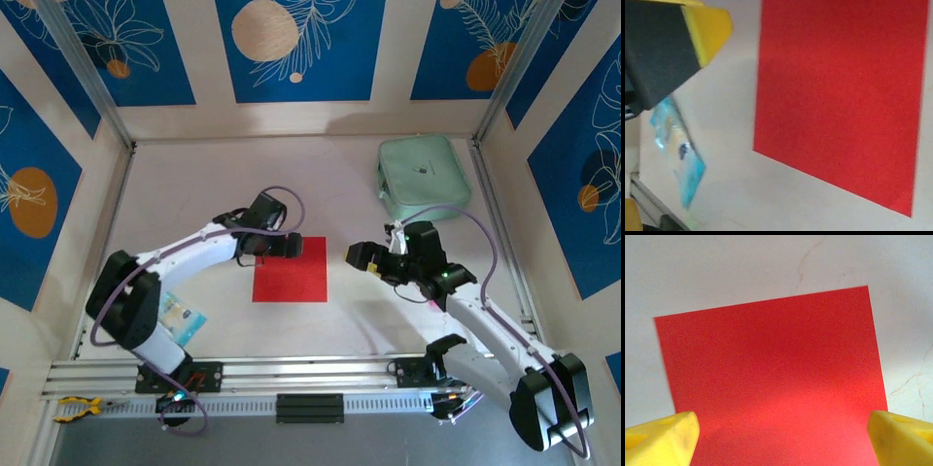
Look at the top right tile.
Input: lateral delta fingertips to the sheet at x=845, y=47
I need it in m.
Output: Right 0.016 meters.
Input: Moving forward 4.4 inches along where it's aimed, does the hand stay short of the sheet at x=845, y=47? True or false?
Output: True.
